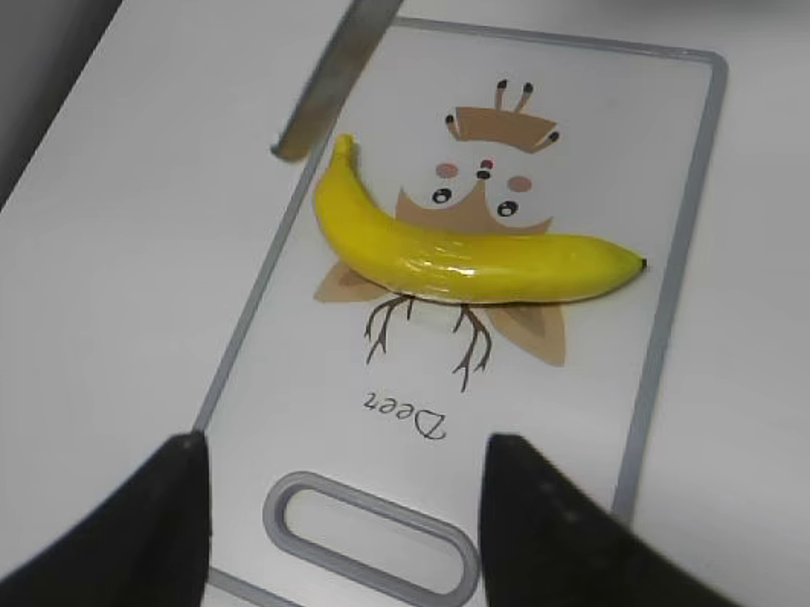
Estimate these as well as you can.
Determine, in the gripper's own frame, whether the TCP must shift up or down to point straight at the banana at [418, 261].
Down.
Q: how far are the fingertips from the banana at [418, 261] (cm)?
27.7 centimeters.
